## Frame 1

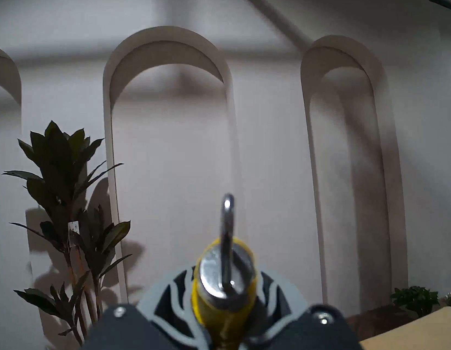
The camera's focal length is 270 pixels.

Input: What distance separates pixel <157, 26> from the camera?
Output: Approx. 5.4 ft.
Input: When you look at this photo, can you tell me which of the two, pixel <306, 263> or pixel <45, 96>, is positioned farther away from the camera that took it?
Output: Pixel <306, 263>.
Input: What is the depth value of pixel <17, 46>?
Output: Approx. 4.7 ft.
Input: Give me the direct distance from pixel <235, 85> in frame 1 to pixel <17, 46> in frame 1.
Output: Approx. 4.6 ft.
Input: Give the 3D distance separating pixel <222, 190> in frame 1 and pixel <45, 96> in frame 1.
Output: Approx. 4.0 ft.
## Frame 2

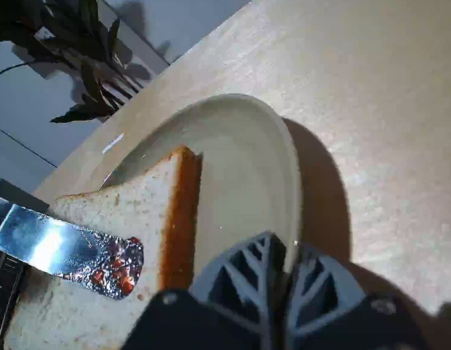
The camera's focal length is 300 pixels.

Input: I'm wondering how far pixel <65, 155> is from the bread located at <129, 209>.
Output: Approx. 7.9 ft.
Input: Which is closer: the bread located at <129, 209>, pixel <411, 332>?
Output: Pixel <411, 332>.
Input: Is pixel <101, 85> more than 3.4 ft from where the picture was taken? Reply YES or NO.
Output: YES.
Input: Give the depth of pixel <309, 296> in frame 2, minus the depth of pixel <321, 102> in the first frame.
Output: -6.5 ft.
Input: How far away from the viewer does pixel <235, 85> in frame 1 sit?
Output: Approx. 5.7 ft.
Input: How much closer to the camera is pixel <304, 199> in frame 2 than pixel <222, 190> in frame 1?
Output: 5.6 ft.
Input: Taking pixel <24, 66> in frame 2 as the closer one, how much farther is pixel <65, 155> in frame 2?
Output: Approx. 1.8 ft.
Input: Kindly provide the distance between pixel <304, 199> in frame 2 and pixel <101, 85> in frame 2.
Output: Approx. 5.1 ft.
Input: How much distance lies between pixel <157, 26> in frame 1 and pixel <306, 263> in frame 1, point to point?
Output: Approx. 6.0 ft.
